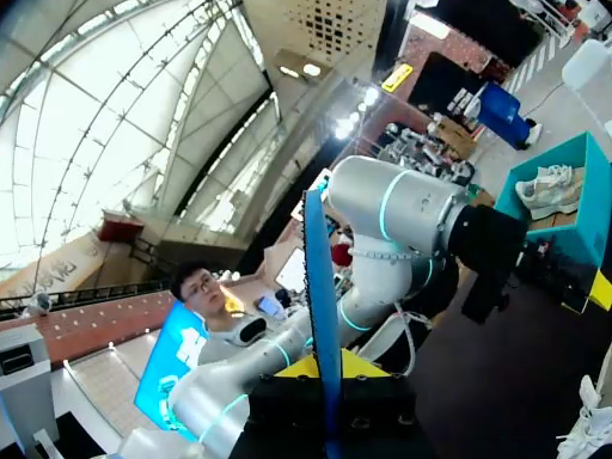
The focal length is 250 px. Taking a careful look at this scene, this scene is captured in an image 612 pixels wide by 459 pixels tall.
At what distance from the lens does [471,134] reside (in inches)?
169.70

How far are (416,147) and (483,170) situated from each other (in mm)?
1300

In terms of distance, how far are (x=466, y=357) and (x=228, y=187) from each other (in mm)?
6940

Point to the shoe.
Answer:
[610, 383]

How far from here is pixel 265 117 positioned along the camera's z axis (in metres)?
6.380

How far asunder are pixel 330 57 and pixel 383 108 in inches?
77.07

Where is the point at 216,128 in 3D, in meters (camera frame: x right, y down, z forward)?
(-2.200, -2.489, 5.546)

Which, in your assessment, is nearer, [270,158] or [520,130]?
[520,130]

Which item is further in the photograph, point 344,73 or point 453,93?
point 344,73

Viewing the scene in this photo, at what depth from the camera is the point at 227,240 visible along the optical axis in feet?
23.935

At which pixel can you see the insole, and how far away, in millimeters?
(317,287), 89 millimeters

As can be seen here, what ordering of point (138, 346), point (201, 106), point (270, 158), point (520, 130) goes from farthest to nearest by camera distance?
point (270, 158) → point (201, 106) → point (138, 346) → point (520, 130)

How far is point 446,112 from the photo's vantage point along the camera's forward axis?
16.849 ft

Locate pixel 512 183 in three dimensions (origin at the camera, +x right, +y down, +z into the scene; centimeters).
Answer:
(65.2, -17.3, 60.1)

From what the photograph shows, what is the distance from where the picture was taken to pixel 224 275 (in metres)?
7.114

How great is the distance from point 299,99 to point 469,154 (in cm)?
451.4

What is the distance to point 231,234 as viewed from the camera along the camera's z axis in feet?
24.474

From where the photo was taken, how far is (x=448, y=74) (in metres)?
4.695

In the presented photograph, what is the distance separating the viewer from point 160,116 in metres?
3.961
